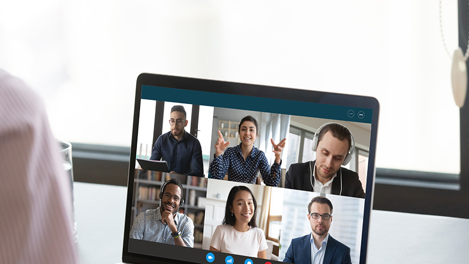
Looking through the camera, the drinking glass is about 101.7 cm away.
Comparing the point at <5, 198> with the point at <227, 129>, the nearer to the camera is the point at <5, 198>.
As far as I can tell, the laptop screen is 93.1 cm from the camera.
The z-distance from the camera to the point at <24, 248> is 57.8 cm.
From where the picture was taken, the point at <370, 106> is about 92.1 cm away.
